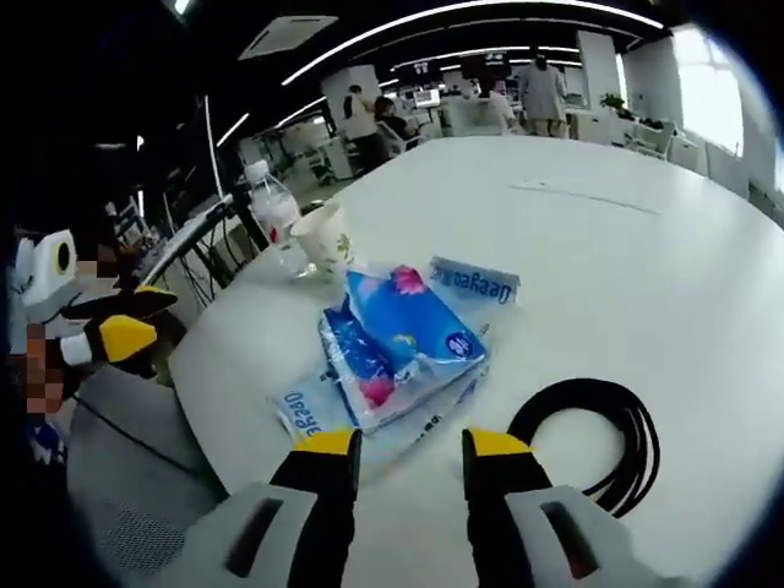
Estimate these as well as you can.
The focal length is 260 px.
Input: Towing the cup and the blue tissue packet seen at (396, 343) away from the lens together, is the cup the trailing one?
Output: no
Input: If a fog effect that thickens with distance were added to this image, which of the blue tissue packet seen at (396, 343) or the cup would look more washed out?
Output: the cup
